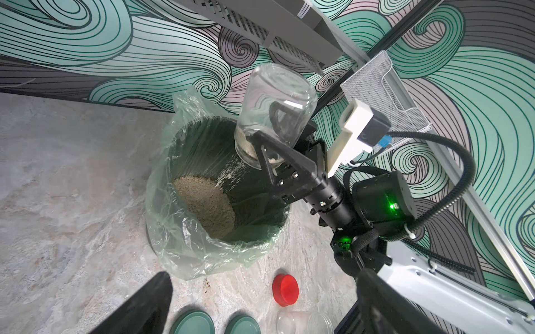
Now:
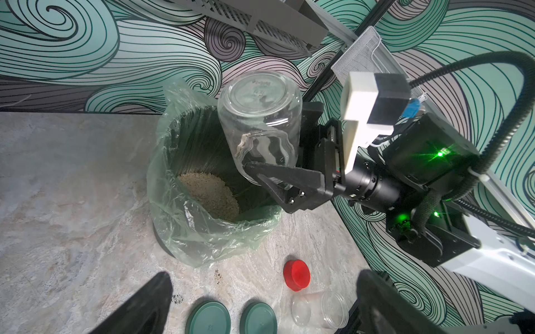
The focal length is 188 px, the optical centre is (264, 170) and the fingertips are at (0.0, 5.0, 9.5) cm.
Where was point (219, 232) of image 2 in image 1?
[215, 252]
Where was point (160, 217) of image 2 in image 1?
[155, 226]
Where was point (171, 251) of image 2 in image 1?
[163, 262]
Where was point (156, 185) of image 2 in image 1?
[155, 196]
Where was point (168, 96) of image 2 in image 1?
[177, 103]
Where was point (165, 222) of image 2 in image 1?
[160, 232]
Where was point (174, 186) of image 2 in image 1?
[174, 200]
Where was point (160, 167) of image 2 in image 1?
[161, 178]
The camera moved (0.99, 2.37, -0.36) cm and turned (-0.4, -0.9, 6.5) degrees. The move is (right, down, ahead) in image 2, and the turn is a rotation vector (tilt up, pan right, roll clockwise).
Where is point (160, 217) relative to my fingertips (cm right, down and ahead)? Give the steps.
Same point in image 1: (155, 226)
Lens distortion: small
Without the rotation = (155, 226) rotated by (0.4, 0.9, -6.5) degrees = (166, 236)
Parallax in y = 236 - 217 = 19 px
Pixels from centre = 236 - 170 = 66 px
Depth = (focal length * move down - pixels from centre * move ahead) / parallax = (188 * 2.37 - 66 * (-0.36)) / 19 = (445.56 - (-23.76)) / 19 = 469.32 / 19 = 24.7 cm
Right of the camera ~ -13.7 cm
Down from the camera ~ 5.8 cm
From the fingertips = (right, down, depth) - fingertips = (-13.7, 5.8, 24.7) - (0.0, 5.0, 9.5) = (-13.7, 0.8, 15.2) cm
Would closing now pinch that exact spot? no
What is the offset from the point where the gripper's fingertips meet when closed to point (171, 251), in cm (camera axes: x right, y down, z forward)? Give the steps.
Same point in image 1: (163, 262)
Lens distortion: small
Without the rotation = (163, 262) rotated by (0.4, 0.9, -6.5) degrees = (178, 270)
Parallax in y = 270 - 251 = 19 px
Pixels from centre = 270 - 170 = 100 px
Depth = (focal length * move down - pixels from centre * move ahead) / parallax = (188 * 2.37 - 100 * (-0.36)) / 19 = (445.56 - (-36)) / 19 = 481.56 / 19 = 25.3 cm
Right of the camera ~ -12.5 cm
Down from the camera ~ 10.2 cm
From the fingertips = (right, down, depth) - fingertips = (-12.5, 10.2, 25.3) - (0.0, 5.0, 9.5) = (-12.5, 5.2, 15.8) cm
Would closing now pinch that exact spot? no
